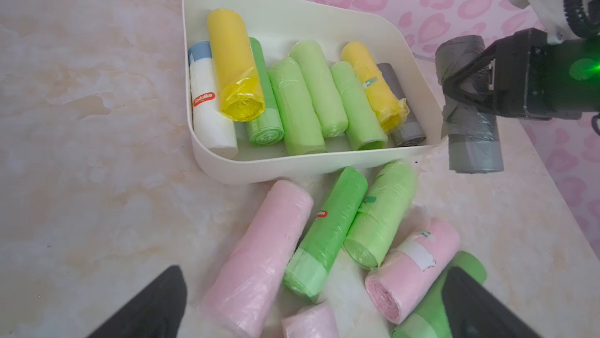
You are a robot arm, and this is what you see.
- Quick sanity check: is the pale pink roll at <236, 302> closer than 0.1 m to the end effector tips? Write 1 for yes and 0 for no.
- 0
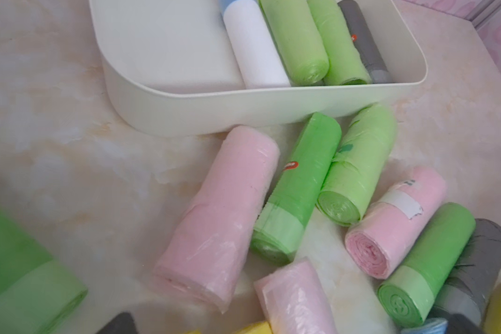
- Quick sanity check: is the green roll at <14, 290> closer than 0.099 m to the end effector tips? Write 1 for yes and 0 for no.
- 0
